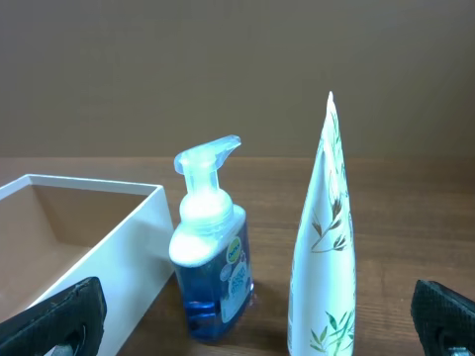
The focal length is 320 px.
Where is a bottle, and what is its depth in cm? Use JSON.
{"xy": [209, 251], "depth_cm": 24.2}
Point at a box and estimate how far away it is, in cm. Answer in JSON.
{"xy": [55, 230], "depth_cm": 40.4}
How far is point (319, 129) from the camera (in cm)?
59.7
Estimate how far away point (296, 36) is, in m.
0.52
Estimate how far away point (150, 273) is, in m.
0.32
